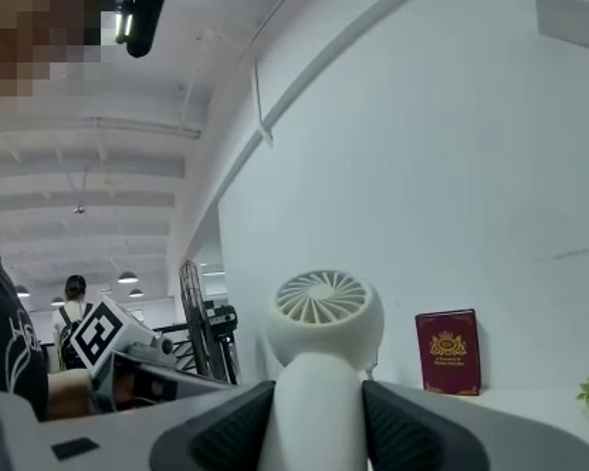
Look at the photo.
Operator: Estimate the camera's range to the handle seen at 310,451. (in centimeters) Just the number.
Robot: 5.9
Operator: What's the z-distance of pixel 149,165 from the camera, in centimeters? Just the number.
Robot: 325.6
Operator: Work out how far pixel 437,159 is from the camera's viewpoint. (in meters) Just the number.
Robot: 0.511
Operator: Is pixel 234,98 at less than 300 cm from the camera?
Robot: Yes.
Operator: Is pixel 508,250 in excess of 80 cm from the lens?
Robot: No.
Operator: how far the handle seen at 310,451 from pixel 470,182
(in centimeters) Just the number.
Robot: 61.9
